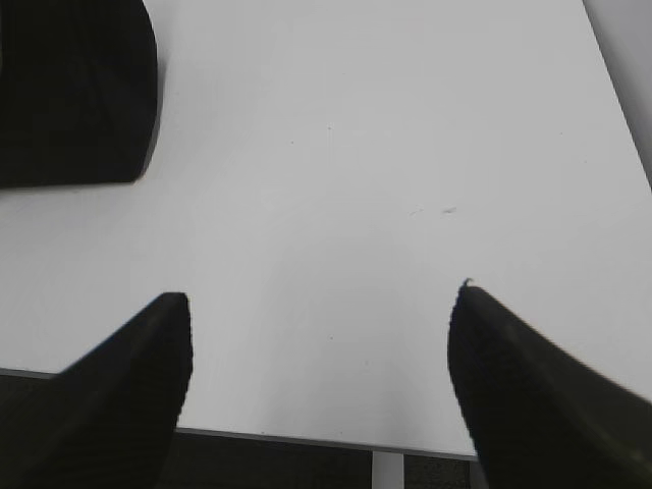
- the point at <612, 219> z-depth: 38.7cm
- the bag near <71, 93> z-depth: 31.8cm
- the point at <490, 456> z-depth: 10.0cm
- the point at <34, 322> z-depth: 31.7cm
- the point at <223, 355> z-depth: 31.4cm
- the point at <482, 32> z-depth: 49.3cm
